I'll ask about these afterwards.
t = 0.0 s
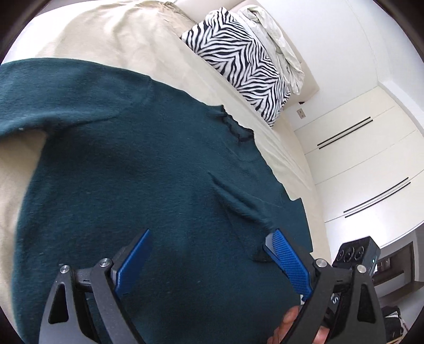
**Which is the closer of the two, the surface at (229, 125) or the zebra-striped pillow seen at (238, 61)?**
surface at (229, 125)

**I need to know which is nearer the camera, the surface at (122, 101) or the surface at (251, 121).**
surface at (122, 101)

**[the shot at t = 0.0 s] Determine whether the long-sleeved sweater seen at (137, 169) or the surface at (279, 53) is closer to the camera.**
long-sleeved sweater seen at (137, 169)

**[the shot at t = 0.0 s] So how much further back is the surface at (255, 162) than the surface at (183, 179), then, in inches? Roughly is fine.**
7

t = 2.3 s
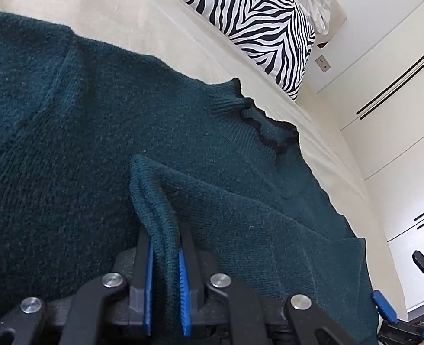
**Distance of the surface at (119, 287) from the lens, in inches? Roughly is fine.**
3

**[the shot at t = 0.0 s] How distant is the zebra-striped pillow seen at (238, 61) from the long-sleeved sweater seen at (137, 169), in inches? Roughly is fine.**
25

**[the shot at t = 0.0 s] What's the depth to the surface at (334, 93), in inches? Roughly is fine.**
59

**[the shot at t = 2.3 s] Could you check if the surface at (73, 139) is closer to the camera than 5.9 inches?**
yes

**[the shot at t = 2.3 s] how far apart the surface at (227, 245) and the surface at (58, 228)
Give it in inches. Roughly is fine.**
3

